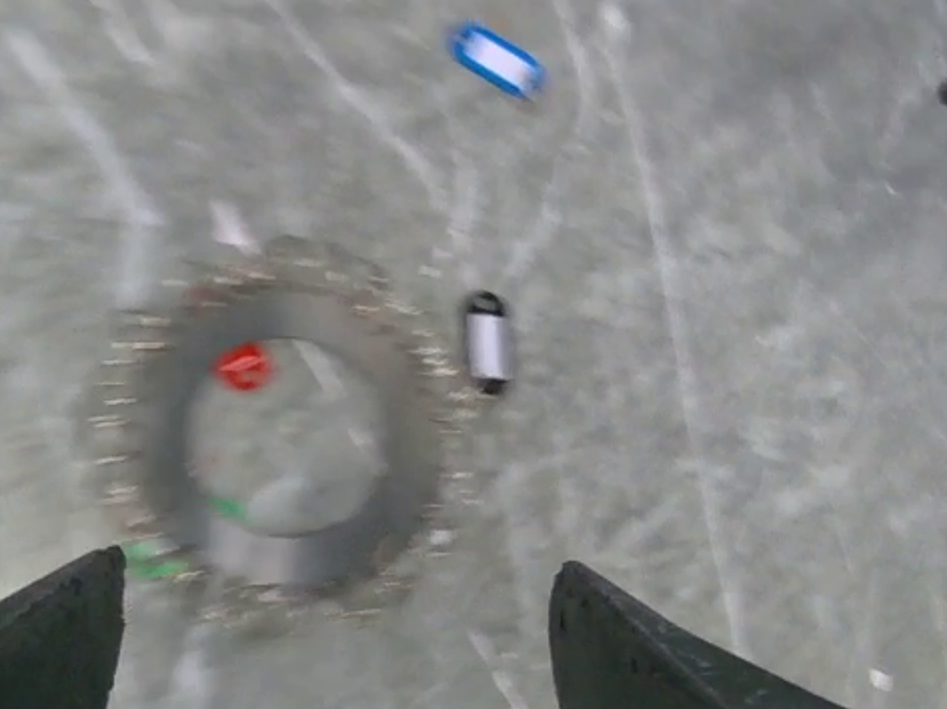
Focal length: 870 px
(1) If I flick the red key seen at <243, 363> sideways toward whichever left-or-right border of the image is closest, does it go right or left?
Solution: left
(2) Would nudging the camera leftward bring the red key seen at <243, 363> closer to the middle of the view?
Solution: yes
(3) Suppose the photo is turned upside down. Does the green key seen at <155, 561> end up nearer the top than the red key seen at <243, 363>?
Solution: yes
